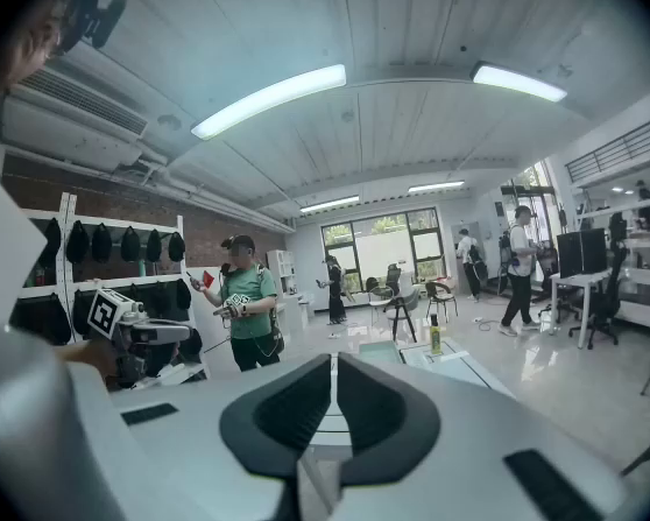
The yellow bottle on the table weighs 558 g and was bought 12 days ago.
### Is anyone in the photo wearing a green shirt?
Yes, one person is.

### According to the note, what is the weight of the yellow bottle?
The yellow bottle weighs 558 g.

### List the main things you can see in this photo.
People, chairs, tables, shelves, windows, ceiling lights, a bottle, black gripper jaws

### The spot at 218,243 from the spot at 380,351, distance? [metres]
2.87 metres or so.

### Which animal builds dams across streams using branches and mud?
The beaver

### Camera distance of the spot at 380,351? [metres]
Its depth is about 0.68 metres.

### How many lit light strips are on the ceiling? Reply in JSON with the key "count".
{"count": 4}

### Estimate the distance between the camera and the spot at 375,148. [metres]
2.28 metres from the camera.

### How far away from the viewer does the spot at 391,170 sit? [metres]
It's roughly 2.81 metres from the lens.

